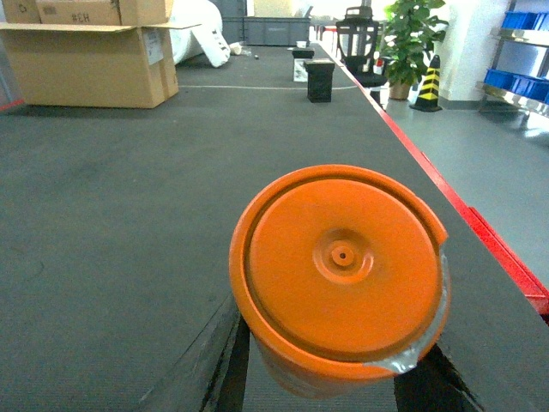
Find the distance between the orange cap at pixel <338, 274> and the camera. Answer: Around 7 cm.
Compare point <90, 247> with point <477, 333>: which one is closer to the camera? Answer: point <477, 333>
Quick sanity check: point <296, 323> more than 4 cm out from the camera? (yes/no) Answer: yes
